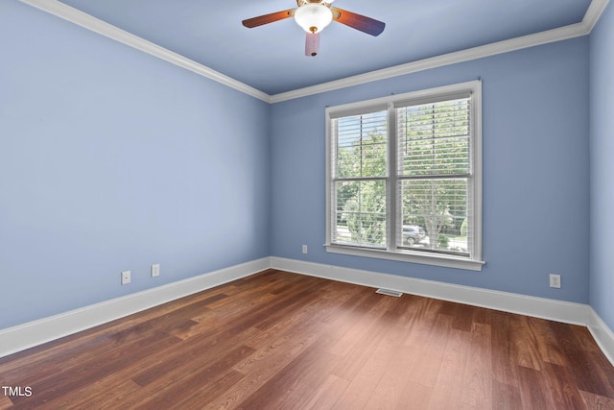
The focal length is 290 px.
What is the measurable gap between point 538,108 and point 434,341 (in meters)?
2.35

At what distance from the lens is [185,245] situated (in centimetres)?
335

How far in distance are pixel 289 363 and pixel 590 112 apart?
3252mm

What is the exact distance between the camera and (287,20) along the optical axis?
252 cm

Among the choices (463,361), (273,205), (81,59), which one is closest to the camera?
(463,361)

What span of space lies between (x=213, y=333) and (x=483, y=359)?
204cm

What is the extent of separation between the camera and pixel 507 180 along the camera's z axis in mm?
2922

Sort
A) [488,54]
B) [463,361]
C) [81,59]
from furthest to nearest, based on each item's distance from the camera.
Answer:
[488,54] > [81,59] > [463,361]

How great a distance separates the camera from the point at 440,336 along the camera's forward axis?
7.87ft

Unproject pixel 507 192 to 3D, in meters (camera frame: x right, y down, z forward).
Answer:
(1.99, -0.12, 2.92)

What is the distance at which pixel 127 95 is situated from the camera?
2789 millimetres

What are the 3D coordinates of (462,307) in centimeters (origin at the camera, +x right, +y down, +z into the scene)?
(159, 105, 300)

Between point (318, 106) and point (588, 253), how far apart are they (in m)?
3.31

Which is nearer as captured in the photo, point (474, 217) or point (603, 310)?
point (603, 310)

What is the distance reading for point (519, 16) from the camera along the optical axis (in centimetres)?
248

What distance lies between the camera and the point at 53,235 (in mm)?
2330

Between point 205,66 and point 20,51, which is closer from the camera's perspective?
point 20,51

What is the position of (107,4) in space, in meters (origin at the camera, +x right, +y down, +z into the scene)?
(-1.57, -1.58, 2.32)

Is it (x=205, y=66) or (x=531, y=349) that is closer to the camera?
(x=531, y=349)

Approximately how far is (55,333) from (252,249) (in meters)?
2.33

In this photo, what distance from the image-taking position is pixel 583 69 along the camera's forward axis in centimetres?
261

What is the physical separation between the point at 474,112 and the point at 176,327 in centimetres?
355

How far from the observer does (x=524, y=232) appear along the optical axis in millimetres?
2852
